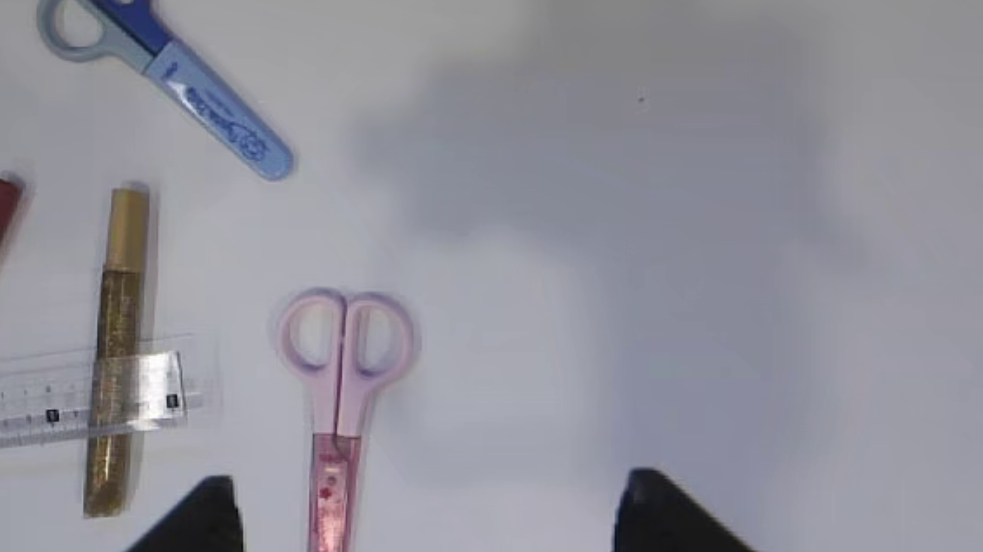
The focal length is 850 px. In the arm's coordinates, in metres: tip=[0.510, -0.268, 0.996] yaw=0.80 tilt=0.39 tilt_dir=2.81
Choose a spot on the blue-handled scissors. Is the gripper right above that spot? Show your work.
Blue-handled scissors: at (136, 37)
Where the gripper would land: (505, 343)
Offset right in the picture ~ -0.147 m
Offset up in the picture ~ 0.120 m
Picture right, in the arm's axes = (cos(yaw), sin(yaw)) = (cos(0.80), sin(0.80)) = (0.697, 0.717)
Picture up, in the arm's axes = (-sin(yaw), cos(yaw)) = (-0.717, 0.697)
Move = offset right * picture right + offset up * picture up = -0.147 * (0.697, 0.717) + 0.120 * (-0.717, 0.697) = (-0.188, -0.022) m
New position = tip + move = (0.510, -0.268) + (-0.188, -0.022) = (0.322, -0.290) m
Length of the move = sqrt((-0.188)**2 + (-0.022)**2) = 0.189 m
Lined up (within 0.02 m)? 0.189 >= 0.02, so no
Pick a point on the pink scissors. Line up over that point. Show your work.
Pink scissors: at (341, 384)
Where the gripper would land: (505, 343)
Offset right in the picture ~ -0.064 m
Offset up in the picture ~ -0.016 m
Picture right, in the arm's axes = (cos(yaw), sin(yaw)) = (cos(0.80), sin(0.80)) = (0.697, 0.717)
Picture up, in the arm's axes = (-sin(yaw), cos(yaw)) = (-0.717, 0.697)
Move = offset right * picture right + offset up * picture up = -0.064 * (0.697, 0.717) + (-0.016) * (-0.717, 0.697) = (-0.033, -0.057) m
New position = tip + move = (0.510, -0.268) + (-0.033, -0.057) = (0.477, -0.325) m
Length of the move = sqrt((-0.033)**2 + (-0.057)**2) = 0.066 m
Lined up before the move (within 0.02 m)? 0.066 >= 0.02, so no
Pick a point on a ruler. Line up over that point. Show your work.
Ruler: at (32, 401)
Where the gripper would land: (505, 343)
Offset right in the picture ~ -0.190 m
Offset up in the picture ~ -0.024 m
Picture right, in the arm's axes = (cos(yaw), sin(yaw)) = (cos(0.80), sin(0.80)) = (0.697, 0.717)
Picture up, in the arm's axes = (-sin(yaw), cos(yaw)) = (-0.717, 0.697)
Move = offset right * picture right + offset up * picture up = -0.190 * (0.697, 0.717) + (-0.024) * (-0.717, 0.697) = (-0.115, -0.153) m
New position = tip + move = (0.510, -0.268) + (-0.115, -0.153) = (0.395, -0.421) m
Length of the move = sqrt((-0.115)**2 + (-0.153)**2) = 0.191 m
Lined up before the move (within 0.02 m)? 0.191 >= 0.02, so no
